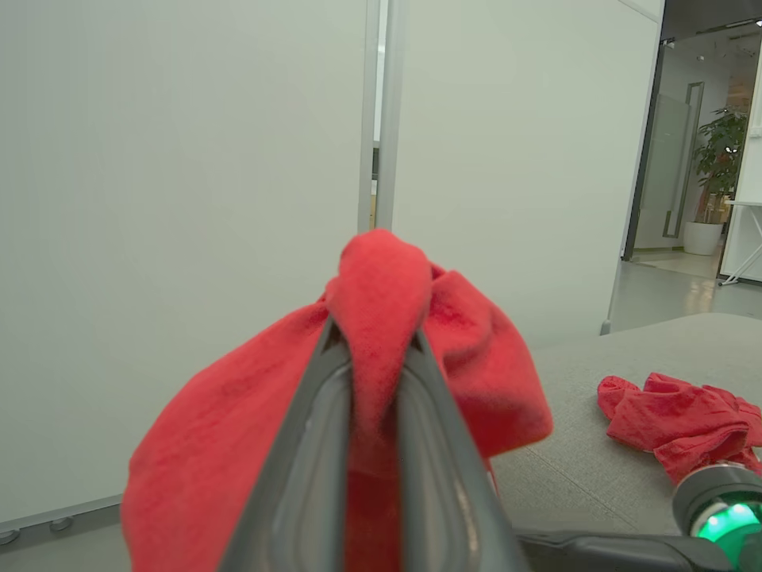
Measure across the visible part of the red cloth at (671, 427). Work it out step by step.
True size ≈ 18.2 cm
Opposite edges: (607, 433), (761, 419)
Size in pixels = sqrt((761 - 607)^2 + (433 - 419)^2) = 155 px
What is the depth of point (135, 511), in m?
0.094
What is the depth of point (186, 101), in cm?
62.8
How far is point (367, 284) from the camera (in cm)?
8.5
